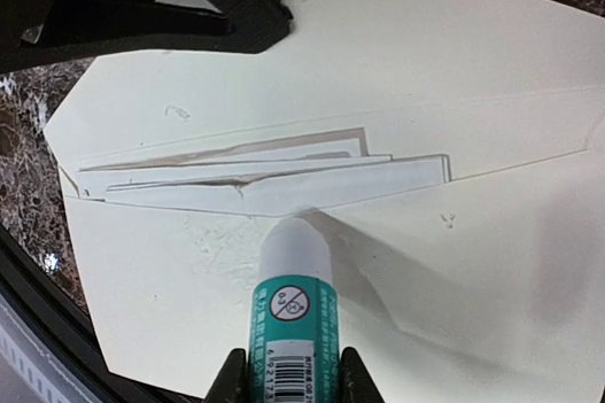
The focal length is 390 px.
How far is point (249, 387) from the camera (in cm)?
7.8
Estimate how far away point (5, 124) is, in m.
0.180
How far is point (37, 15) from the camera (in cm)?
6.2
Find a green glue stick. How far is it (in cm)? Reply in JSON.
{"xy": [293, 336], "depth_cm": 8.4}
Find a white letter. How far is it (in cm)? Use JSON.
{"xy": [278, 176], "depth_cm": 12.2}
